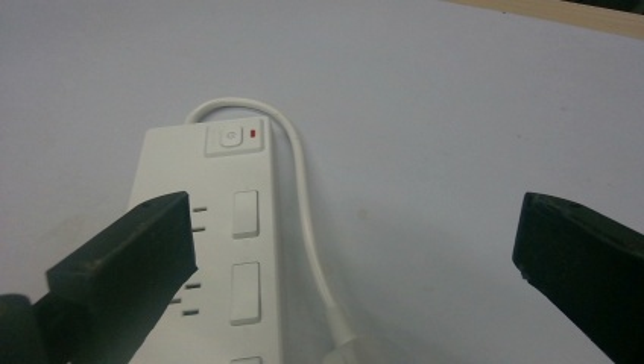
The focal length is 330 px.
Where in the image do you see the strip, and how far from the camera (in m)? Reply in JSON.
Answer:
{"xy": [220, 228], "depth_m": 0.182}

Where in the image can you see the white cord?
(304, 188)

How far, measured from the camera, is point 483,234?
0.670 feet

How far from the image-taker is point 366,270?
0.631 ft

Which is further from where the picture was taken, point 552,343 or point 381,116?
point 381,116

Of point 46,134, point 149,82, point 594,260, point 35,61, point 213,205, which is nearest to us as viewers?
point 594,260

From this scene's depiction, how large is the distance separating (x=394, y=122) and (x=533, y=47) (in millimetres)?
175

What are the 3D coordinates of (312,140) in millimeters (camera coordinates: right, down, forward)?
(-7, -31, 250)

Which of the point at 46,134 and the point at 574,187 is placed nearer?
the point at 574,187

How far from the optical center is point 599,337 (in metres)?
0.07

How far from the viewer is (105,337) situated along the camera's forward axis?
0.199 feet

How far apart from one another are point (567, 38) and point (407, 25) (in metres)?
0.15

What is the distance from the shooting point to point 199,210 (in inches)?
7.48

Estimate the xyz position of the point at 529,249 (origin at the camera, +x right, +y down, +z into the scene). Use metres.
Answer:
(0.054, 0.018, 0.085)

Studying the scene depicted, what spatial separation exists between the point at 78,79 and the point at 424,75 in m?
0.31

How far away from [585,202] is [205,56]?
0.33 meters

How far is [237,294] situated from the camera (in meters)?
0.16

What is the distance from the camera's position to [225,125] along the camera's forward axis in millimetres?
222

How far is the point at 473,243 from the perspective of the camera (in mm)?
201
